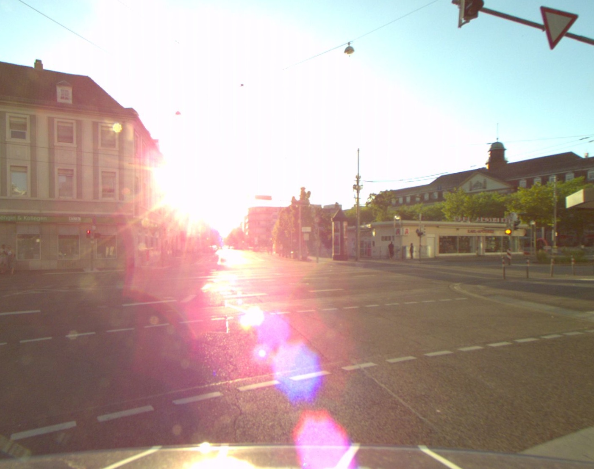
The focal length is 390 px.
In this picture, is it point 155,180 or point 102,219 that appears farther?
point 155,180

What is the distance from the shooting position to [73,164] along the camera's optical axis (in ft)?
81.0

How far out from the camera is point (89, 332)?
23.0ft

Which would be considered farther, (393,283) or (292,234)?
(292,234)

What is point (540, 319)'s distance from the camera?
32.9 ft

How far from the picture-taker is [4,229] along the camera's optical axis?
871 inches

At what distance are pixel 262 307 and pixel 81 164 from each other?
852 inches

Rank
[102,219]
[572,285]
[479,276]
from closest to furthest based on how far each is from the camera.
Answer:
[572,285] → [479,276] → [102,219]

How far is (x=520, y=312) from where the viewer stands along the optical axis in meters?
11.0

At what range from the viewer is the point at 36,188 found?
23310 millimetres

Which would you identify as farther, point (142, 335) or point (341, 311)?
point (341, 311)

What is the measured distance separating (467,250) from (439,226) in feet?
21.5

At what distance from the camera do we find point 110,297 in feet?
36.9

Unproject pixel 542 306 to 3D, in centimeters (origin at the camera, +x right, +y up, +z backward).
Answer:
(639, -197, -1172)

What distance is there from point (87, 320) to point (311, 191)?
129ft

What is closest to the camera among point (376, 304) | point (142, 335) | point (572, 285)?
point (142, 335)

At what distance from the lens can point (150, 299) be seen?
36.8 ft

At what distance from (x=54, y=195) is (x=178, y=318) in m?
21.4

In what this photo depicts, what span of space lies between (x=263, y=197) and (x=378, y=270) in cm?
1332

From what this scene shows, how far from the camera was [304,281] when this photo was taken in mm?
16987

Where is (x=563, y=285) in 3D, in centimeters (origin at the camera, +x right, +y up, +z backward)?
(985, -197, -1679)

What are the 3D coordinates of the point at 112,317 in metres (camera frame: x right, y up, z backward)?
(-4.35, -1.95, -8.36)

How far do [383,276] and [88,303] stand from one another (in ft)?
47.2
